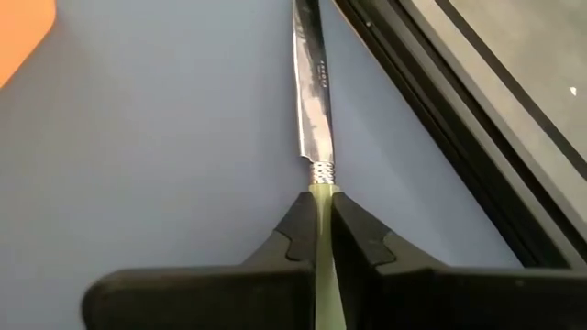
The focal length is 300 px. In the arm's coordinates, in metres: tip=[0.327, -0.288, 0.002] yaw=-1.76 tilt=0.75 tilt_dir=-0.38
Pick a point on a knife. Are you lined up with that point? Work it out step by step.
Knife: pixel (312, 102)
Going straight down, the gripper lands at: (319, 214)
Gap right in the image ≈ -0.004 m
Gap up in the image ≈ 0.042 m
Image right, in the arm's axes = (cos(yaw), sin(yaw)) = (cos(-1.76), sin(-1.76)) = (-0.188, -0.982)
Image up, in the arm's axes = (-sin(yaw), cos(yaw)) = (0.982, -0.188)
Move = gap right · image right + gap up · image up = -0.004 · (-0.188, -0.982) + 0.042 · (0.982, -0.188) = (0.042, -0.004) m
Goal = tip + move = (0.327, -0.288) + (0.042, -0.004) = (0.369, -0.292) m
Length of the move = √(0.042² + (-0.004)²) = 0.042 m
Lined up (within 0.02 m)? 0.042 ≥ 0.02, so no
